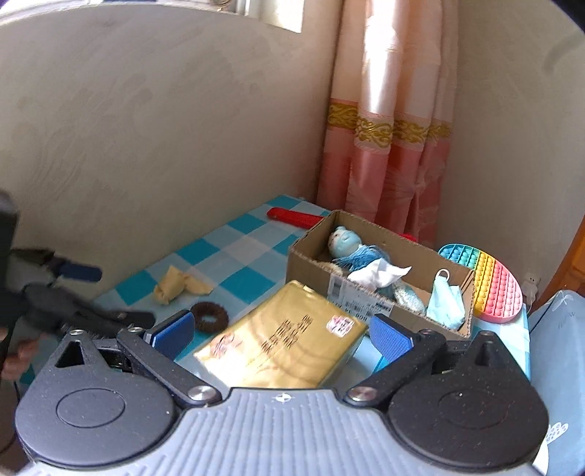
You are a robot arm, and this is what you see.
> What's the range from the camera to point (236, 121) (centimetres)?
39.5 centimetres
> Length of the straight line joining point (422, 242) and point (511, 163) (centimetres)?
49.7 centimetres
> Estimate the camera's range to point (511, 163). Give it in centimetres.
71.5 centimetres
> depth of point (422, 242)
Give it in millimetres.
941 millimetres
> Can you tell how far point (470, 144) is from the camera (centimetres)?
79.3 centimetres
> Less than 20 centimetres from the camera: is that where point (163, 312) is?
nope
